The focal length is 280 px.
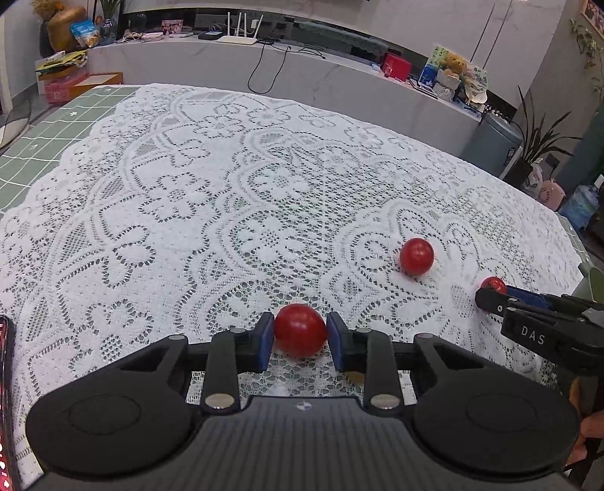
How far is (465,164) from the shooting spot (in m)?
0.434

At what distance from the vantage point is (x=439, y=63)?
121.4 cm

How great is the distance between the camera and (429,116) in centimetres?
128.8

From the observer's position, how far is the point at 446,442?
1.68 inches

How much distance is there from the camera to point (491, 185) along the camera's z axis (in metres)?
0.411

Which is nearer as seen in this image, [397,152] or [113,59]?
[397,152]

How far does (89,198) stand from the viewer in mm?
201

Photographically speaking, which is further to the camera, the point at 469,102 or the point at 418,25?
the point at 469,102

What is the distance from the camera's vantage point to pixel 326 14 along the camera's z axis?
1.126 metres

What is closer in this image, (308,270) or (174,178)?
(308,270)

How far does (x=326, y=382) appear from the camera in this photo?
0.158 meters

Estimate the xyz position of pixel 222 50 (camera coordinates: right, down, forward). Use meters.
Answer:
(-0.410, -1.023, 1.111)

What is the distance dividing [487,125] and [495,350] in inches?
56.02

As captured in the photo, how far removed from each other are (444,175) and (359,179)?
0.168 m

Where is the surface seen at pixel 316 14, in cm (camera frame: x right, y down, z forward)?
(7.3, -129.9, 113.1)

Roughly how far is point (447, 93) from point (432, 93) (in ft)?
0.348

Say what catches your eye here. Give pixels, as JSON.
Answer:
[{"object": "phone", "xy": [4, 396]}, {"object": "green bowl", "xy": [596, 281]}]

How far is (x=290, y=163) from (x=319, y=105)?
1.236m
